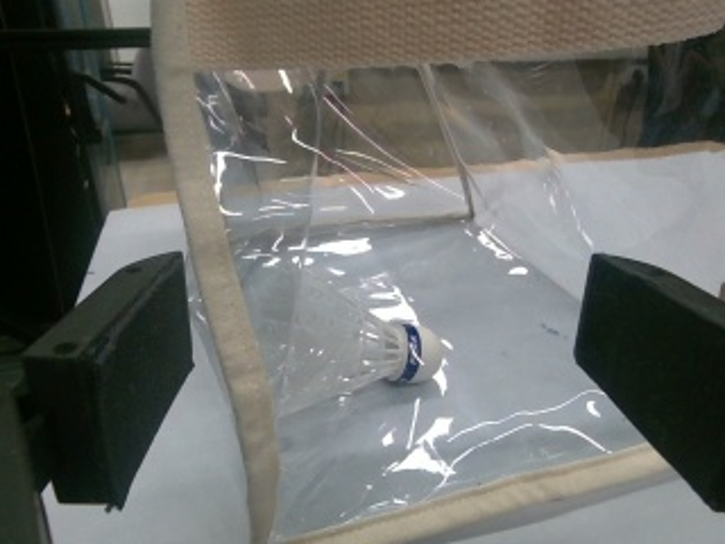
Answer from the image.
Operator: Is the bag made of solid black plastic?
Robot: No, it's clear plastic.
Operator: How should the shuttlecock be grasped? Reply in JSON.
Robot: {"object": "shuttlecock", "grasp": "by the rounded base", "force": "gentle", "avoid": "crushing the skirt"}
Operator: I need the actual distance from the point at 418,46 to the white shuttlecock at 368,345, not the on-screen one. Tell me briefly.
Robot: The point at 418,46 and the white shuttlecock at 368,345 sit about 6.3 in from each other.
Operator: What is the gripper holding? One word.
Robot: Nothing
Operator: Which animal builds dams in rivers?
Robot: The beaver.
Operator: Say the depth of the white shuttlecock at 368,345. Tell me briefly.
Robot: The white shuttlecock at 368,345 has a depth from the camera of 9.9 in.
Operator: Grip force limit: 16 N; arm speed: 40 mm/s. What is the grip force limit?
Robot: The grip force limit is 16 N.
